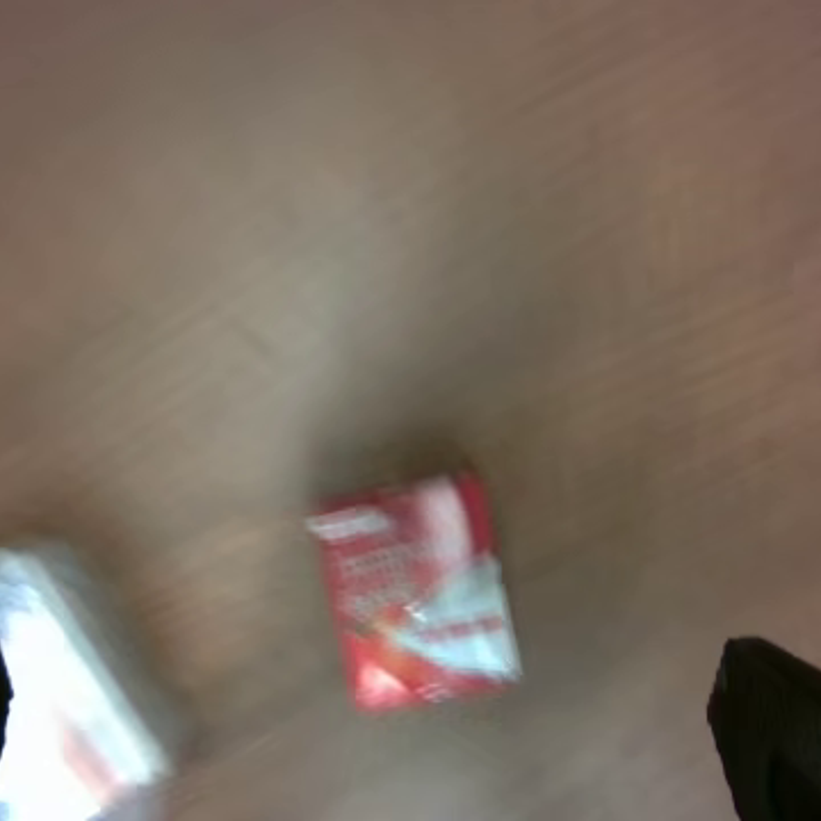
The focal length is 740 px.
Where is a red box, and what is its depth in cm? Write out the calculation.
Location: (413, 578)
Edges: (392, 488), (436, 700)
Size in pixels = √((436 - 392)² + (700 - 488)²) = 217 px
Real size ≈ 9.3 cm
Distance = focal length · real size / size in pixels = 740 · 9.3 / 217 = 31.7 cm
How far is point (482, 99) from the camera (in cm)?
33.9
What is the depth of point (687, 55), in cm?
33.5
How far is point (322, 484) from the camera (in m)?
0.346
